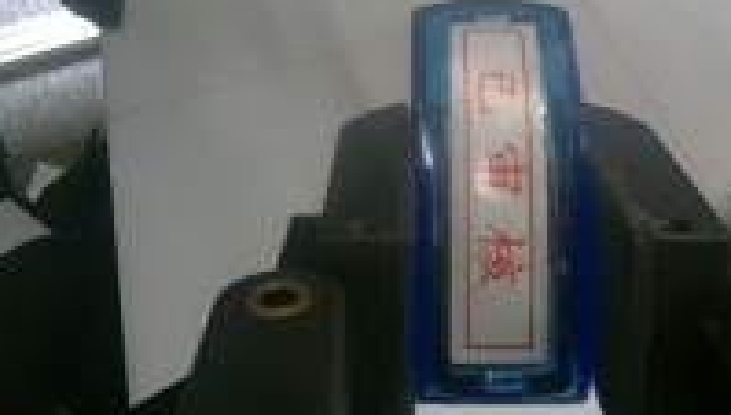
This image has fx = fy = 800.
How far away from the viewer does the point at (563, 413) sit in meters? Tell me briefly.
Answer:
It's about 0.235 meters away.
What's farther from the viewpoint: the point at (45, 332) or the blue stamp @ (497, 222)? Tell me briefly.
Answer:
That's the point at (45, 332).
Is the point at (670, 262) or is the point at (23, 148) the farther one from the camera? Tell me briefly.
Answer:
Farther: the point at (23, 148)
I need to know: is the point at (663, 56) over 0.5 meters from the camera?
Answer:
no
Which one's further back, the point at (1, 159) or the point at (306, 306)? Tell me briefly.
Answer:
the point at (1, 159)
